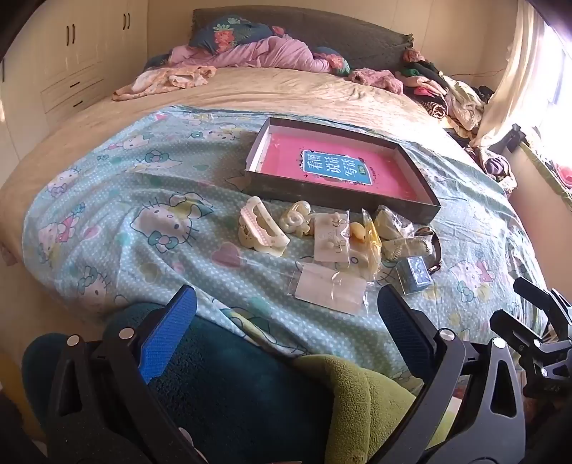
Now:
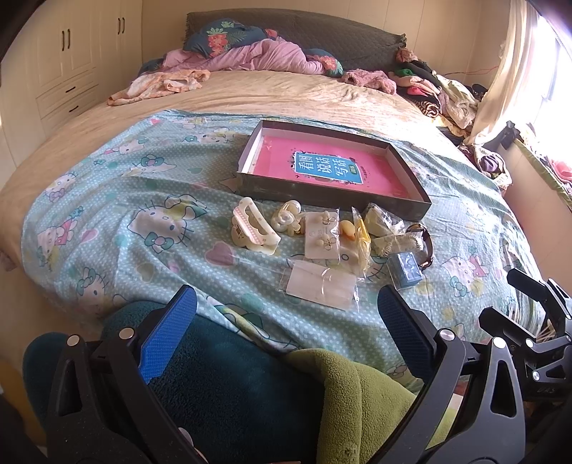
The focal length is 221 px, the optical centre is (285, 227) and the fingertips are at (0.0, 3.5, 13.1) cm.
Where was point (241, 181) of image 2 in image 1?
[249, 180]
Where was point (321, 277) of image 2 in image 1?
[331, 281]
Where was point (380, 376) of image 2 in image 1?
[389, 382]
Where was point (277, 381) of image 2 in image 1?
[286, 388]
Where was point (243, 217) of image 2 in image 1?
[251, 217]
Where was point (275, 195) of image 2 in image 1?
[284, 195]
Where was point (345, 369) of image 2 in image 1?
[355, 377]
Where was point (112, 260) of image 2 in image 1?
[114, 258]
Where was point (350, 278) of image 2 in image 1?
[360, 282]
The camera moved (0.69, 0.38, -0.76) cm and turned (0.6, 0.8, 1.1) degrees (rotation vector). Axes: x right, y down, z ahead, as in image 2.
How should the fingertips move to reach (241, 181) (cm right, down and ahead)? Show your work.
In image 1: (249, 180)
Lens distortion: small
Without the rotation = (249, 180) rotated by (-0.6, -0.8, -1.1) degrees = (245, 183)
Shift in x = 245 - 241 = 4 px, too small to triangulate
Depth by eye: about 28.6 cm
Right of the camera: about -5.9 cm
Down from the camera: about -6.1 cm
From the fingertips = (right, down, depth) - fingertips = (-5.9, -6.1, 28.6) - (0.0, 3.5, 13.1) = (-5.9, -9.6, 15.5) cm
Between the fingers? no
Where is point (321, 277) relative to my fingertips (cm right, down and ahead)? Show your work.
In image 1: (331, 281)
Lens distortion: small
Without the rotation = (331, 281) rotated by (-0.6, -0.8, -1.1) degrees = (329, 282)
Shift in x = 329 - 321 = 8 px, too small to triangulate
Depth by eye: about 22.4 cm
Right of the camera = (x - centre x) * depth / focal length = (321 - 285) * 22.4 / 221 = 3.6 cm
Down from the camera = (y - centre y) * depth / focal length = (277 - 227) * 22.4 / 221 = 5.1 cm
From the fingertips = (right, down, depth) - fingertips = (3.6, 5.1, 22.4) - (0.0, 3.5, 13.1) = (3.6, 1.6, 9.3) cm
Between the fingers? no
